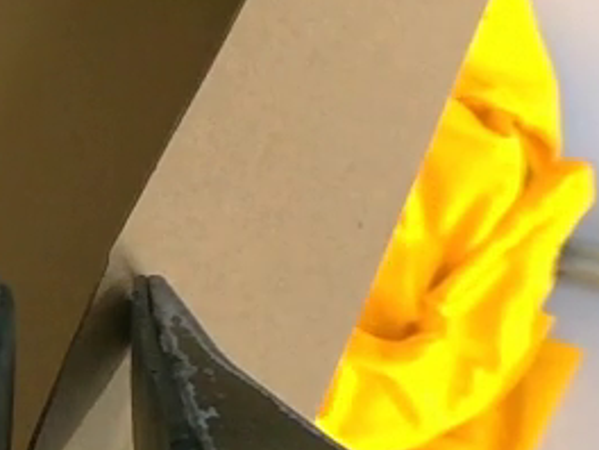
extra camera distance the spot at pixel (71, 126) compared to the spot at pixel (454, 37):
4.5cm
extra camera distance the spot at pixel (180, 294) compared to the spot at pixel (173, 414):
5.4cm
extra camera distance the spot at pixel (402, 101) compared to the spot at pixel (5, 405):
7.6cm
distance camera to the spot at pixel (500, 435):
78.9cm
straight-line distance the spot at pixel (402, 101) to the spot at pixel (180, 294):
6.2cm
